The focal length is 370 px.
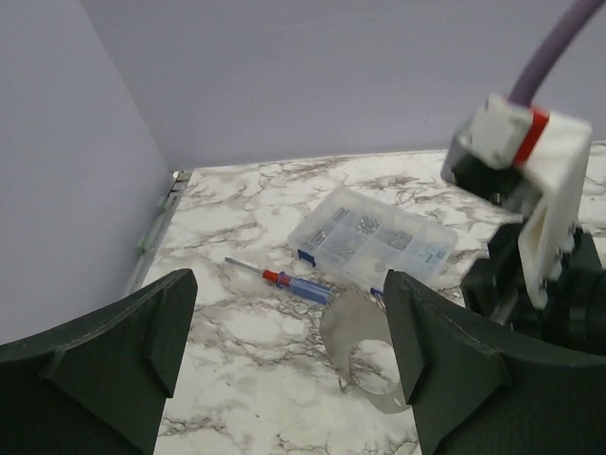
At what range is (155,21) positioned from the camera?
56.7 centimetres

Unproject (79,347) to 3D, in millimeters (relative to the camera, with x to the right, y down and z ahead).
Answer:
(-45, 23, 73)

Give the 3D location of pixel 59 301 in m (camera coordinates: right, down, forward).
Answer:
(-0.332, 0.094, 0.493)

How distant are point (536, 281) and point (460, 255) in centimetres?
39.3

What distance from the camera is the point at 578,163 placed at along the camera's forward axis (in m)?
0.139

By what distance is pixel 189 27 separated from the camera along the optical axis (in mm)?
571

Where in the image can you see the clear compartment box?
(371, 245)

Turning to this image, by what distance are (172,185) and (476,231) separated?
583 mm

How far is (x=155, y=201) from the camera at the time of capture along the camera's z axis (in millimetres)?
728

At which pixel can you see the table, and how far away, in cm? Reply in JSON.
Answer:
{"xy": [236, 378], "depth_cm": 45.1}

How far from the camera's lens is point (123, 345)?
0.090m

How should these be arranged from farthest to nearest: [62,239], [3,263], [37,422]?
[62,239] → [3,263] → [37,422]

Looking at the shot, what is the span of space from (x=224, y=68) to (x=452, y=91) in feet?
1.248

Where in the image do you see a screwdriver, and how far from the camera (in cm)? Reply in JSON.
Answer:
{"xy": [301, 287], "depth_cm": 50.6}

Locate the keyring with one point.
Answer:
(352, 327)

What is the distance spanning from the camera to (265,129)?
2.293ft

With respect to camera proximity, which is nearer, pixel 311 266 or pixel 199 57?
pixel 311 266

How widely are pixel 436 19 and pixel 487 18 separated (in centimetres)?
7.1

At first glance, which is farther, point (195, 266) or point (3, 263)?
point (195, 266)

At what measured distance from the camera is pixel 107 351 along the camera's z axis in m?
0.083

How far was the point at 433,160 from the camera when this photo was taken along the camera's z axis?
666 millimetres
